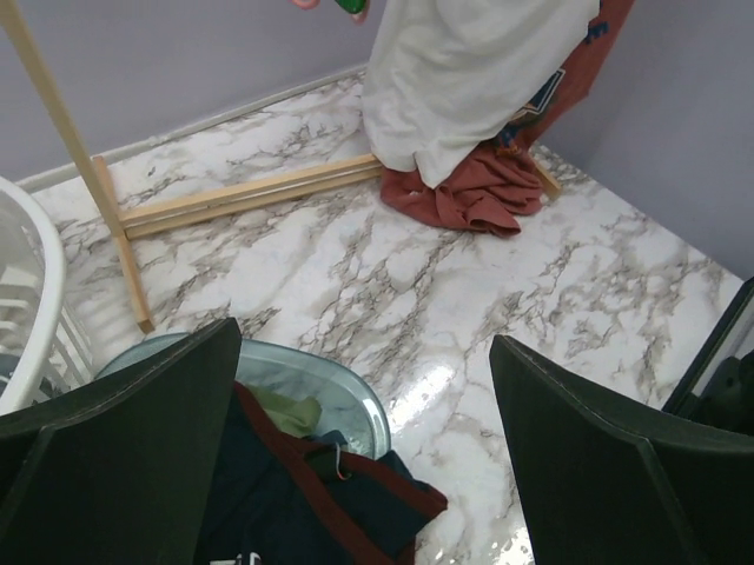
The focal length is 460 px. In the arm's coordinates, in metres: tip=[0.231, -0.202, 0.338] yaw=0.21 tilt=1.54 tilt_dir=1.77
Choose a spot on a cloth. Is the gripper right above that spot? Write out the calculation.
Cloth: at (271, 511)
Where the gripper would land: (322, 512)
Gap right in the image ≈ -0.038 m
Gap up in the image ≈ 0.003 m
Image right, in the arm's axes = (cos(yaw), sin(yaw)) = (cos(0.21), sin(0.21)) = (0.978, 0.208)
Image up, in the arm's axes = (-sin(yaw), cos(yaw)) = (-0.208, 0.978)
Move = gap right × image right + gap up × image up = -0.038 × (0.978, 0.208) + 0.003 × (-0.208, 0.978) = (-0.038, -0.005) m
Target = tip + move = (0.231, -0.202) + (-0.038, -0.005) = (0.193, -0.207) m
Length of the move = √((-0.038)² + (-0.005)²) = 0.038 m
Lined up (within 0.02 m)? 0.038 ≥ 0.02, so no
